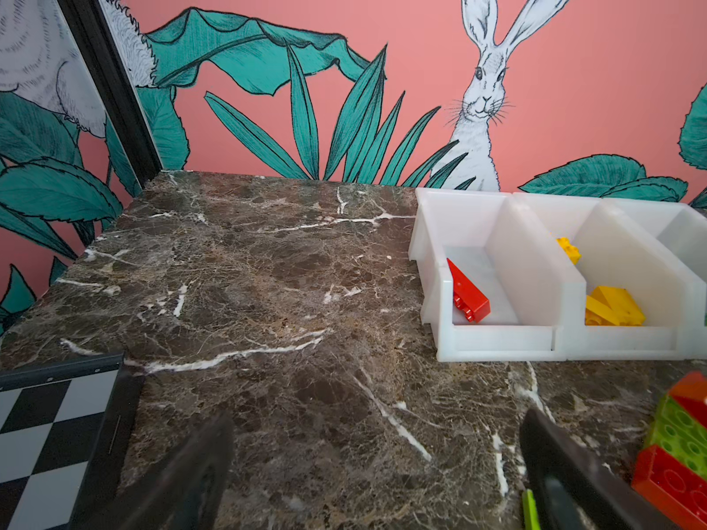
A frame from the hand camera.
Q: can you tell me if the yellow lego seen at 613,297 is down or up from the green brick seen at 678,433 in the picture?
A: Up.
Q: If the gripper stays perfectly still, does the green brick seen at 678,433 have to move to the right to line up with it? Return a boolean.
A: False
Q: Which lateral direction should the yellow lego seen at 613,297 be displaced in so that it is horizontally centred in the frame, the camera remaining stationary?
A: Left.
